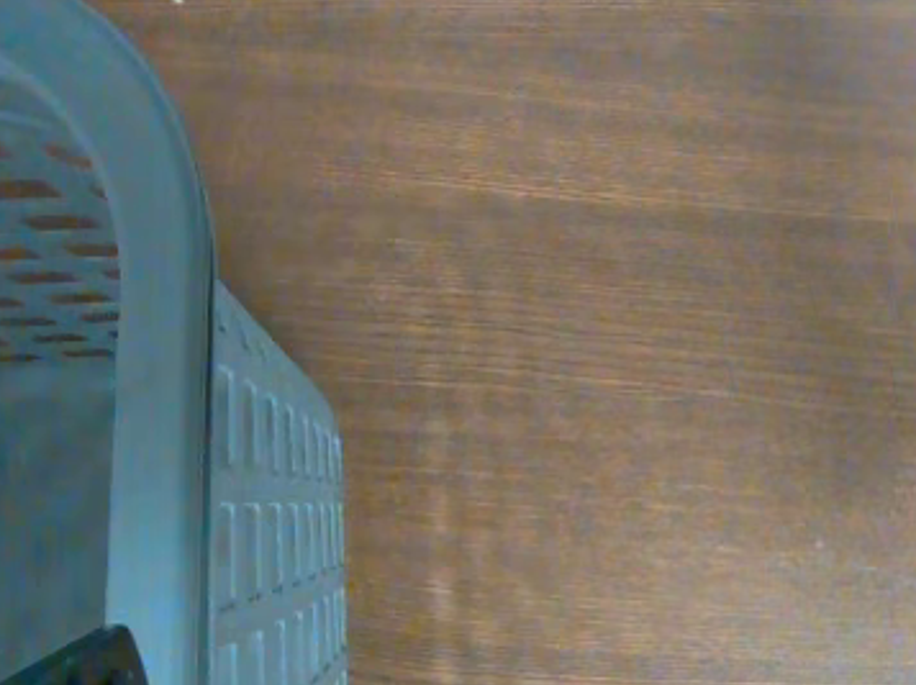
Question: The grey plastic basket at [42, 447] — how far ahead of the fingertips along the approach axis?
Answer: 30 cm forward.

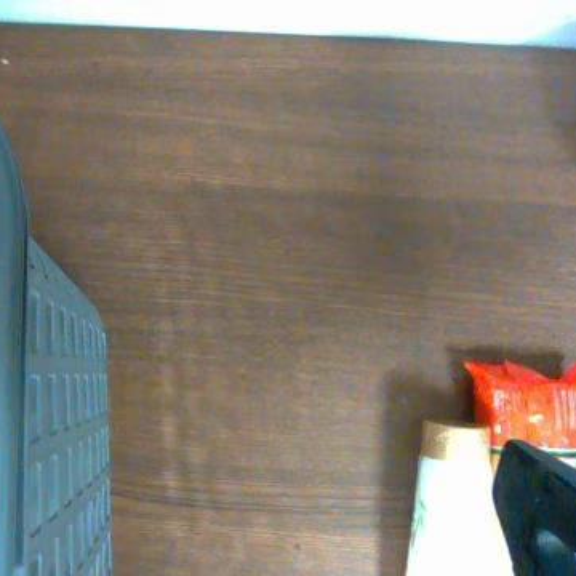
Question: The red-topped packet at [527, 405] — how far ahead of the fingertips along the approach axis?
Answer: 23 cm forward.

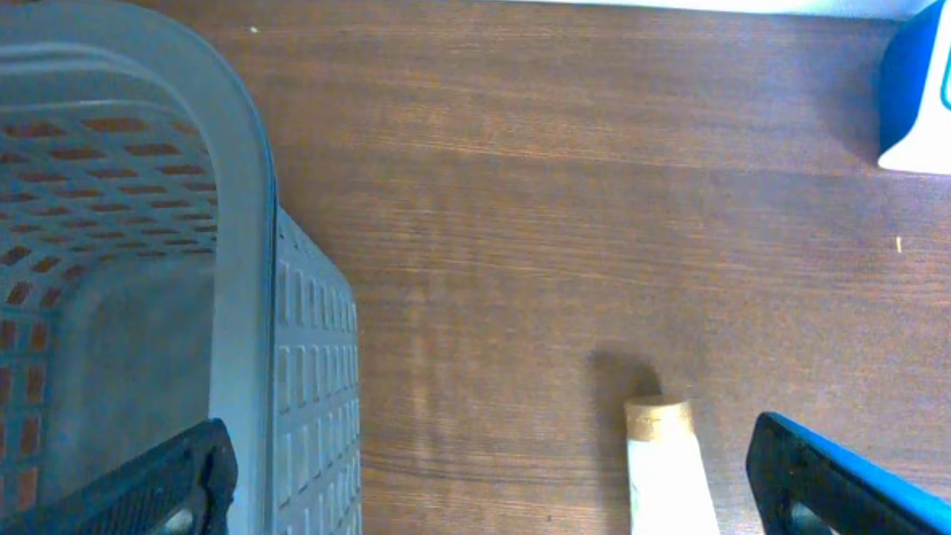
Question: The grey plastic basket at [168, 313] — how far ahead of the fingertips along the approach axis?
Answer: 30 cm forward.

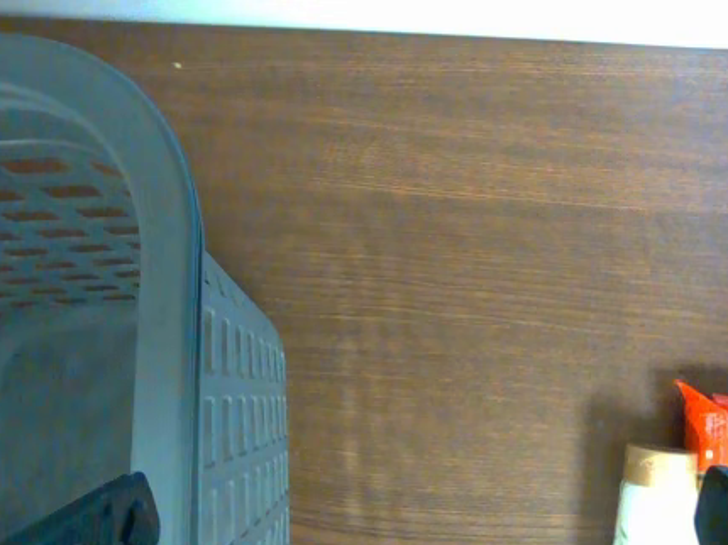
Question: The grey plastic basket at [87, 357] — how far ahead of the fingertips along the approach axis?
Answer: 30 cm forward.

